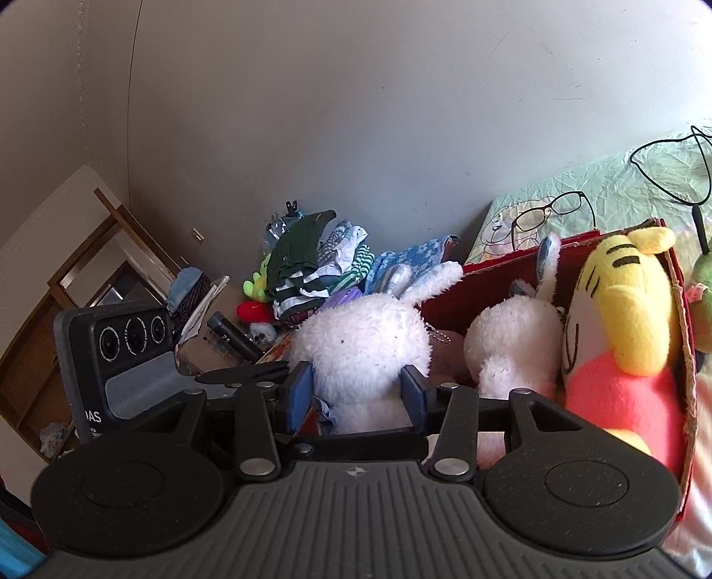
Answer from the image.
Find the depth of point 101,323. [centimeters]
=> 13 centimeters
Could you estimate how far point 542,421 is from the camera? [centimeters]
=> 7 centimeters
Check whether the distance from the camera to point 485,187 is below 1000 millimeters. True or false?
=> true
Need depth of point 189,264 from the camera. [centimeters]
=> 215 centimeters
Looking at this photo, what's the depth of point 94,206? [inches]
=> 79 inches
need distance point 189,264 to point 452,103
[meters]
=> 2.12 meters
